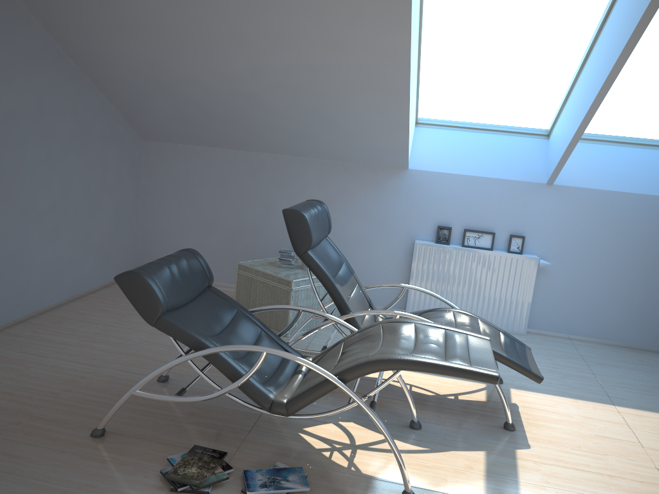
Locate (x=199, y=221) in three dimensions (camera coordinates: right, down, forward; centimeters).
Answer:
(-142, -28, 624)

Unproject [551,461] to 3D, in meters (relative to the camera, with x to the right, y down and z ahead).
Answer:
(1.30, 1.26, 3.36)

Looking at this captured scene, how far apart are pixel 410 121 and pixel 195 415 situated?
9.84ft

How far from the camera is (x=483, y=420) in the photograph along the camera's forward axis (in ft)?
12.4

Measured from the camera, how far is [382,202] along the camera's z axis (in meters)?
5.83

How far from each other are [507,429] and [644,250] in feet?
9.17

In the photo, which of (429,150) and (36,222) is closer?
(36,222)

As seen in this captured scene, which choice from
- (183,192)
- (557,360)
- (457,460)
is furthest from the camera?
(183,192)

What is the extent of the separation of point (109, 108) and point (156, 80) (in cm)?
84

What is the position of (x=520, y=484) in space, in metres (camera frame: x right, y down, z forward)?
(1.04, 1.29, 3.09)

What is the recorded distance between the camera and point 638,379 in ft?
15.8

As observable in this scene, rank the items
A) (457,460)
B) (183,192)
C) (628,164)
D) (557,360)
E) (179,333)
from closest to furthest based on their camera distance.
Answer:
(179,333) → (457,460) → (557,360) → (628,164) → (183,192)

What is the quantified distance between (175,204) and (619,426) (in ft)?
15.4

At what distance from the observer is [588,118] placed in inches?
171

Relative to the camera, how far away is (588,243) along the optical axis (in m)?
5.52

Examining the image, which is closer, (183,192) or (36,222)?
(36,222)

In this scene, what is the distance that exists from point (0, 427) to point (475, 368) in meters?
2.57

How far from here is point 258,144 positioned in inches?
228

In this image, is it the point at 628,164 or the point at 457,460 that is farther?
the point at 628,164

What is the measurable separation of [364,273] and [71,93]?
3232mm

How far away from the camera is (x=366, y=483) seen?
2959 mm

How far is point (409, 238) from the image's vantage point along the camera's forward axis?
5.84 m

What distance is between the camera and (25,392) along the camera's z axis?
11.6 feet
